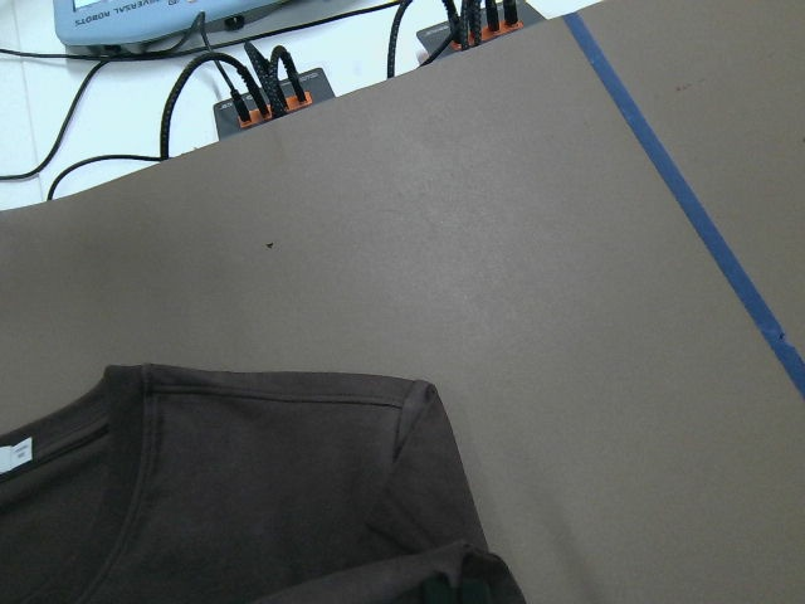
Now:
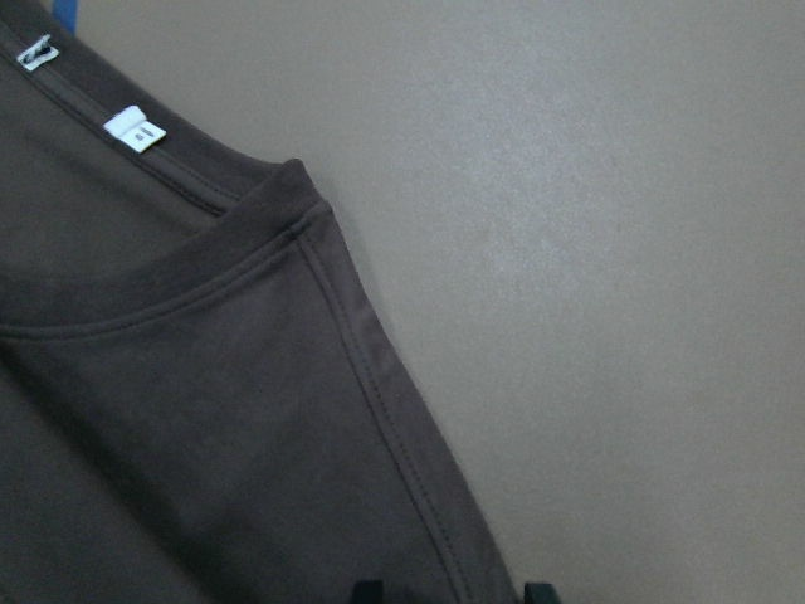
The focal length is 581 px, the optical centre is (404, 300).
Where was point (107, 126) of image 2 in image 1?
out of view
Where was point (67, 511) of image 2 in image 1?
out of view
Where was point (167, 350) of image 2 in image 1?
out of view
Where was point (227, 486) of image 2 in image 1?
out of view
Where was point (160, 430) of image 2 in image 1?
out of view
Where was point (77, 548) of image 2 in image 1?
out of view
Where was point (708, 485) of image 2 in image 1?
out of view
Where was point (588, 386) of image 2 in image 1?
out of view
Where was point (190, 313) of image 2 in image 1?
out of view
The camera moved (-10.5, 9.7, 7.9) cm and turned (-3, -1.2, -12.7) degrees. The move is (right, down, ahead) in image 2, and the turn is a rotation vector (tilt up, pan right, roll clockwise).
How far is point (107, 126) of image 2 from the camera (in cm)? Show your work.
In image 1: out of view, so can't triangulate
Depth ≈ 20.9 cm
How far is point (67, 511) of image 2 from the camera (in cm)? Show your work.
In image 1: out of view, so can't triangulate
Depth ≈ 16.2 cm
